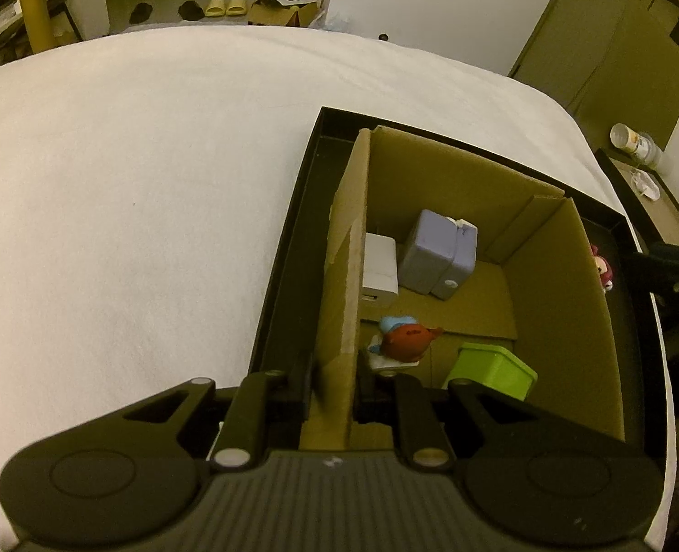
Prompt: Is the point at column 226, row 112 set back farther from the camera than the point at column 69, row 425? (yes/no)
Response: yes

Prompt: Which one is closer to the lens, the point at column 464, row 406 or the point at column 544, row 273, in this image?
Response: the point at column 464, row 406

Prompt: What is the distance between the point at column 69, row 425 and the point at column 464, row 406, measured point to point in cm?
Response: 22.9 cm

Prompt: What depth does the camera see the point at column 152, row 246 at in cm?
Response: 22.7 cm

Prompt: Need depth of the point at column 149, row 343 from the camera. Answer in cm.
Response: 19.4 cm

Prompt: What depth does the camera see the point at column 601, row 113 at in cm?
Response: 54.8 cm

